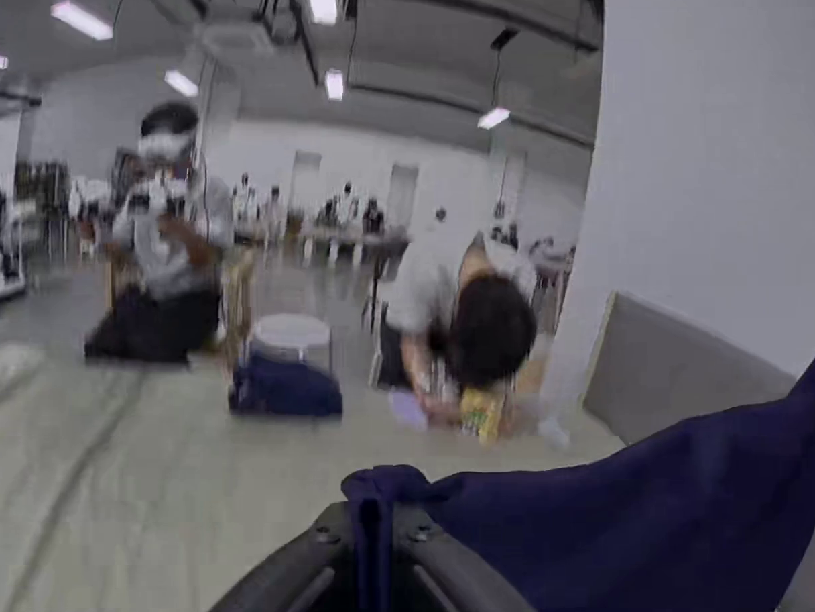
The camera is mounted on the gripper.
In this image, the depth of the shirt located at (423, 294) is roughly 1.018 metres.
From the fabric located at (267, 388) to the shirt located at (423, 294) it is 0.481 metres.
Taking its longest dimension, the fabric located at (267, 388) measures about 0.244 metres.
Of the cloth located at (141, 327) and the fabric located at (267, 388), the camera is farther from the cloth.
